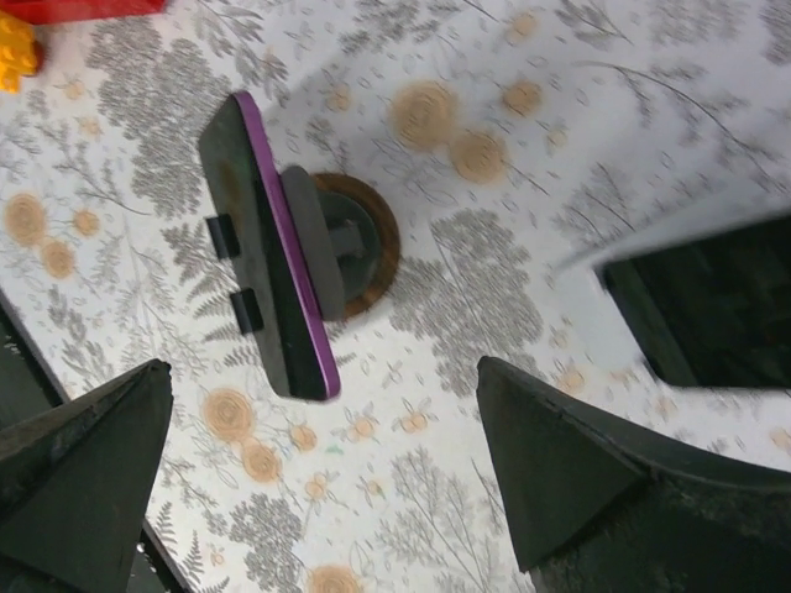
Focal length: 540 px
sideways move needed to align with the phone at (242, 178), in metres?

0.038 metres left.

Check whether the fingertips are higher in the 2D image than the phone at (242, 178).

No.

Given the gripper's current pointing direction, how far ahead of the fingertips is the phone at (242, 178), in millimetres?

119 millimetres.

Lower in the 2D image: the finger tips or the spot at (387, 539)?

The spot at (387, 539).

